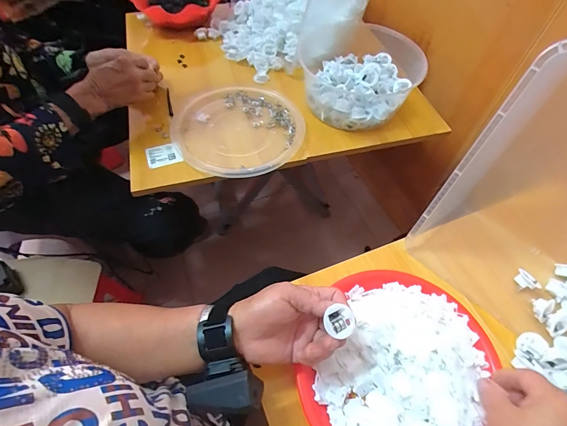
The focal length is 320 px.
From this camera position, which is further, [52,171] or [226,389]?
[52,171]

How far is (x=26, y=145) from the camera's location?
1.461 feet

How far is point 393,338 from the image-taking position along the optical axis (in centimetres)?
37.4

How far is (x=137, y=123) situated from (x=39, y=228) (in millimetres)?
279

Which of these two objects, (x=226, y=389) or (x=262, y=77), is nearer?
(x=226, y=389)

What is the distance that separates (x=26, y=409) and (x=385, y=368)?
329 mm

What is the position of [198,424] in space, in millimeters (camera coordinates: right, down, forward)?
(-85, 211, 324)

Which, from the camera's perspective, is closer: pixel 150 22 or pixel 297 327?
pixel 297 327

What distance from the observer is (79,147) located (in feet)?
1.763

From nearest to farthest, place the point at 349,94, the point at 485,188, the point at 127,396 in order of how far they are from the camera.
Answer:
the point at 127,396, the point at 485,188, the point at 349,94

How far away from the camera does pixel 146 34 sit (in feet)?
2.786

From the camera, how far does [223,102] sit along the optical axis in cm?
64.6

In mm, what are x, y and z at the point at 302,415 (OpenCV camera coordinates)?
(21, 223, 356)

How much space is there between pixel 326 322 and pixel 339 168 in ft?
2.732

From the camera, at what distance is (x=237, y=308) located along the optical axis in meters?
0.329

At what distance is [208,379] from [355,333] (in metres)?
0.173

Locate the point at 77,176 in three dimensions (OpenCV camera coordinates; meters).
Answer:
(-0.338, -0.059, 0.531)

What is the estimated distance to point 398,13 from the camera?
889mm

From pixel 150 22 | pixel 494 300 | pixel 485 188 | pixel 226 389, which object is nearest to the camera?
pixel 226 389

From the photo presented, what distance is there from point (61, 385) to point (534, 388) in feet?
1.197

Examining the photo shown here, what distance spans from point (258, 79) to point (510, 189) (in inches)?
20.04

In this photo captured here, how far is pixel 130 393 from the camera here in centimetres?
23.7

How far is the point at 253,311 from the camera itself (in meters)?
0.321
